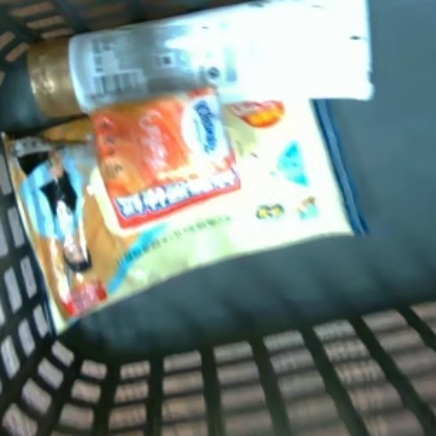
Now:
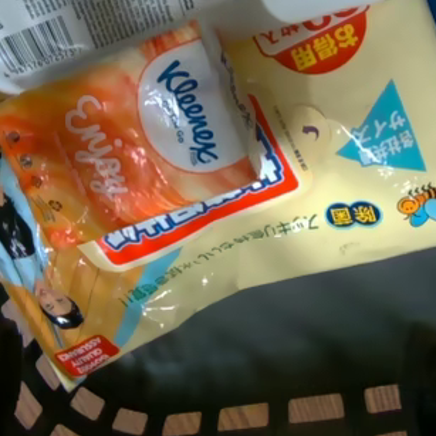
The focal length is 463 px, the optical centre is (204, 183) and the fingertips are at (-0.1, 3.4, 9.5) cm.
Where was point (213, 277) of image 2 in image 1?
[177, 253]
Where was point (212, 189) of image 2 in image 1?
[210, 170]
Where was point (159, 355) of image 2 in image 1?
[118, 323]
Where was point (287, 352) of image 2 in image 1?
[212, 320]
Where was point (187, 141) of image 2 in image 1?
[203, 141]
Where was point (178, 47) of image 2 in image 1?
[206, 95]
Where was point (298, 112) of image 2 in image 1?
[249, 145]
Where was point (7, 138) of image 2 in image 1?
[100, 125]
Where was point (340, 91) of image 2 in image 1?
[270, 139]
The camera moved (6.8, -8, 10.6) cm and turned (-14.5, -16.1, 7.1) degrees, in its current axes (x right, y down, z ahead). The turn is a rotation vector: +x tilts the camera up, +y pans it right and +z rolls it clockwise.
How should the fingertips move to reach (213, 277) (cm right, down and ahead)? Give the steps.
Same point in image 1: (177, 253)
Lens distortion: small
Without the rotation = (177, 253) rotated by (14.5, 16.1, -7.1) degrees = (311, 129)
Disparity in y = 129 - 277 = -148 px
Pixels from centre = 129 - 183 = -54 px
Depth = (focal length × move down - pixels from centre × move ahead) / disparity = (463 × (-8) - (-54) × 10.6) / (-148) = (-3704 - (-572.4)) / (-148) = -3131.6 / (-148) = 21.2 cm
Right of the camera = (x - centre x) × depth / focal length = (213 - 204) × 21.2 / 463 = 0.4 cm
Down from the camera = (y - centre y) × depth / focal length = (277 - 183) × 21.2 / 463 = 4.3 cm
Offset = (right, down, depth) - fingertips = (0.4, 4.3, 21.2) - (-0.1, 3.4, 9.5) = (0.5, 0.9, 11.7) cm
Between the fingers? no
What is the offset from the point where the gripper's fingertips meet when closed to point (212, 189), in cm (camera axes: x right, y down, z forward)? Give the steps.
Same point in image 1: (210, 170)
Lens distortion: small
Without the rotation = (210, 170) rotated by (14.5, 16.1, -7.1) degrees = (338, 36)
Disparity in y = 36 - 189 = -153 px
Pixels from centre = 36 - 183 = -147 px
Depth = (focal length × move down - pixels from centre × move ahead) / disparity = (463 × (-8) - (-147) × 10.6) / (-153) = (-3704 - (-1558.2)) / (-153) = -2145.8 / (-153) = 14.0 cm
Right of the camera = (x - centre x) × depth / focal length = (212 - 204) × 14.0 / 463 = 0.2 cm
Down from the camera = (y - centre y) × depth / focal length = (189 - 183) × 14.0 / 463 = 0.2 cm
Offset = (right, down, depth) - fingertips = (0.2, 0.2, 14.0) - (-0.1, 3.4, 9.5) = (0.3, -3.2, 4.5) cm
Between the fingers? no
